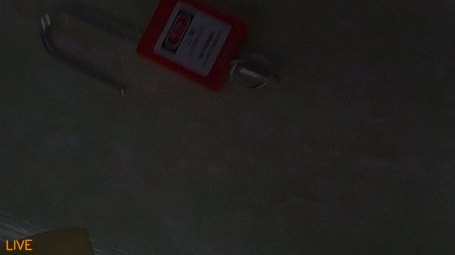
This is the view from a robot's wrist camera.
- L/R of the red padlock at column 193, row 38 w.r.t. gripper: Left
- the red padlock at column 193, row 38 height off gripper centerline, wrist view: Up by 5 mm
